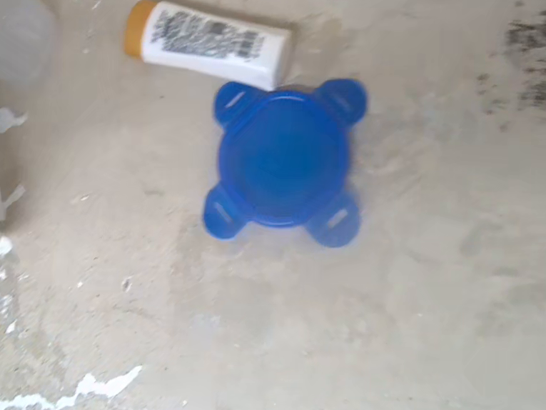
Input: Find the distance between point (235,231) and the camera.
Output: Approximately 32.1 cm
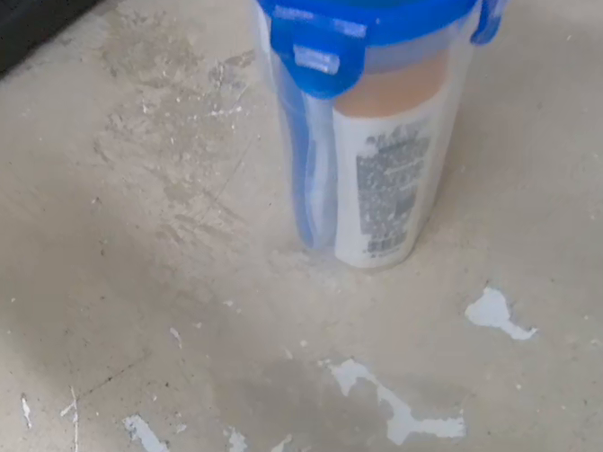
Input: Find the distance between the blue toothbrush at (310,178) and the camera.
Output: Approximately 28.5 cm
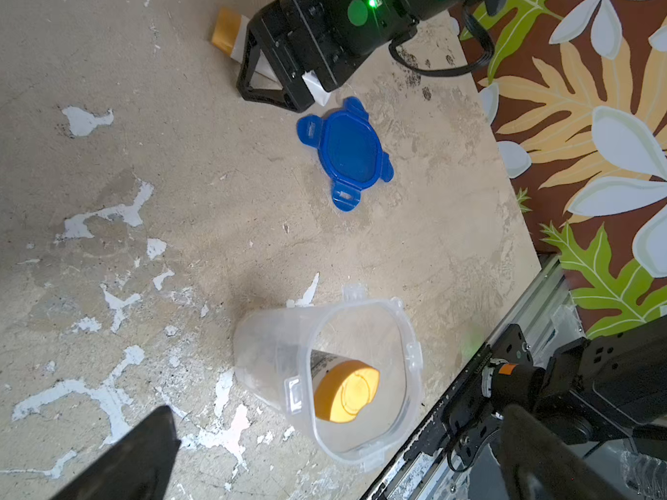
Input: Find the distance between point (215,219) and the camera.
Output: Approximately 28.0 cm
